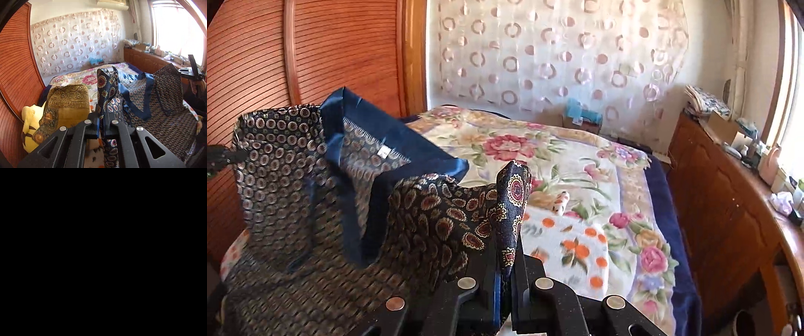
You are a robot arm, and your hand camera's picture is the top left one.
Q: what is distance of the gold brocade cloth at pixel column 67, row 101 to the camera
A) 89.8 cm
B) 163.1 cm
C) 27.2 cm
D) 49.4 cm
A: C
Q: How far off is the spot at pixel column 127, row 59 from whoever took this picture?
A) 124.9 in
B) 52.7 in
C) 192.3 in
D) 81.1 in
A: D
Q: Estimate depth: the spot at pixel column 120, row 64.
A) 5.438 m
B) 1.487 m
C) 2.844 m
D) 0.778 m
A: B
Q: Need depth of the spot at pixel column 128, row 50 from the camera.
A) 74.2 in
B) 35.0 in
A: A
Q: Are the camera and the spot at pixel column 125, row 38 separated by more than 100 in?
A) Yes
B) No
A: B
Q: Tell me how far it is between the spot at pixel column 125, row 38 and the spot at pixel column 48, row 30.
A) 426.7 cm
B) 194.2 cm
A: B
